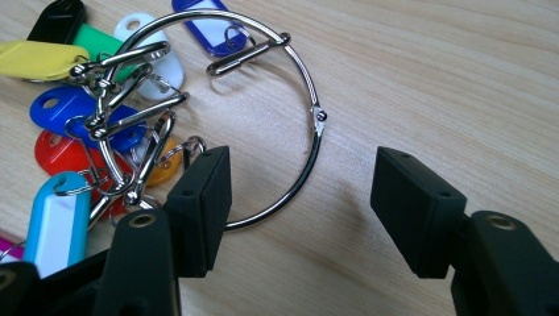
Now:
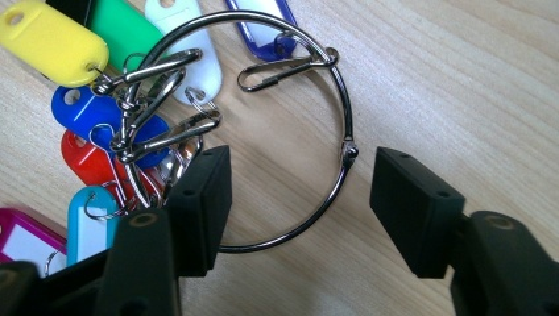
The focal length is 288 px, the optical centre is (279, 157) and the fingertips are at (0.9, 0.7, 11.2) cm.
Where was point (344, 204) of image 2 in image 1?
[323, 171]
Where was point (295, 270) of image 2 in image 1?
[282, 247]
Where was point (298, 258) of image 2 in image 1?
[283, 233]
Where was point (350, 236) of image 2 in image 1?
[335, 202]
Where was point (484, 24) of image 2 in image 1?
[395, 12]
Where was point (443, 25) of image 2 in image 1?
[363, 17]
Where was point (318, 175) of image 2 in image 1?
[290, 147]
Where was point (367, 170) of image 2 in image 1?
[338, 136]
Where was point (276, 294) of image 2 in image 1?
[264, 279]
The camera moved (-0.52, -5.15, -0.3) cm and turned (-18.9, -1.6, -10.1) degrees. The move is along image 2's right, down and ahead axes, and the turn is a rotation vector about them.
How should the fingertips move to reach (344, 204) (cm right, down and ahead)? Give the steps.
In image 1: (323, 171)
Lens distortion: small
With the camera's turn undone = (323, 171) rotated by (18.9, 1.6, 10.1) degrees = (338, 83)
Parallax in y = 83 - 204 = -121 px
Pixels from centre = 83 - 157 = -74 px
Depth = (focal length · move down - pixels from centre · move ahead) / parallax = (288 · (-5.15) - (-74) · (-0.3)) / (-121) = (-1483.2 - 22.2) / (-121) = -1505.4 / (-121) = 12.4 cm
Right of the camera = (x - centre x) · depth / focal length = (344 - 279) · 12.4 / 288 = 2.8 cm
Down from the camera = (y - centre y) · depth / focal length = (204 - 157) · 12.4 / 288 = 2.0 cm
Offset = (right, down, depth) - fingertips = (2.8, 2.0, 12.4) - (0.9, 0.7, 11.2) = (1.9, 1.3, 1.2) cm
Is that point where the fingertips would close? maybe
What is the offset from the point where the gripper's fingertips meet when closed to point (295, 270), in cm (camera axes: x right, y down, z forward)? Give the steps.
In image 1: (282, 247)
Lens distortion: small
With the camera's turn undone = (282, 247) rotated by (18.9, 1.6, 10.1) degrees = (283, 150)
Parallax in y = 150 - 270 = -120 px
Pixels from centre = 150 - 157 = -7 px
Depth = (focal length · move down - pixels from centre · move ahead) / parallax = (288 · (-5.15) - (-7) · (-0.3)) / (-120) = (-1483.2 - 2.1) / (-120) = -1485.3 / (-120) = 12.4 cm
Right of the camera = (x - centre x) · depth / focal length = (295 - 279) · 12.4 / 288 = 0.7 cm
Down from the camera = (y - centre y) · depth / focal length = (270 - 157) · 12.4 / 288 = 4.9 cm
Offset = (right, down, depth) - fingertips = (0.7, 4.9, 12.4) - (0.9, 0.7, 11.2) = (-0.2, 4.2, 1.2) cm
Is that point where the fingertips would close? no
